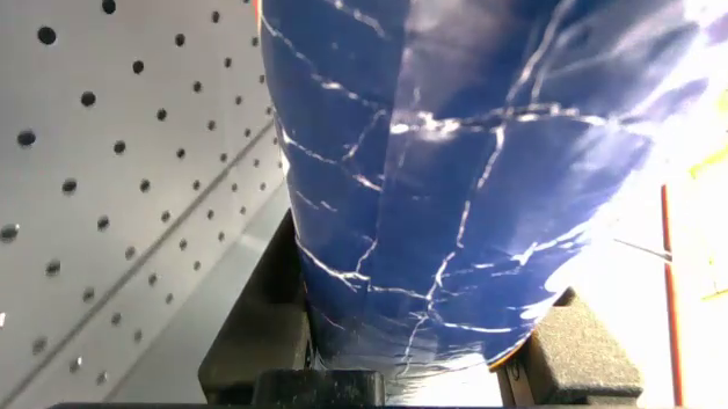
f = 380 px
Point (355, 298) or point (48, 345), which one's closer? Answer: Should be point (355, 298).
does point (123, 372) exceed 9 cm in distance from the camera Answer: Yes
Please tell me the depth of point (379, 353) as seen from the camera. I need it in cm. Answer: Its depth is about 7.9 cm.
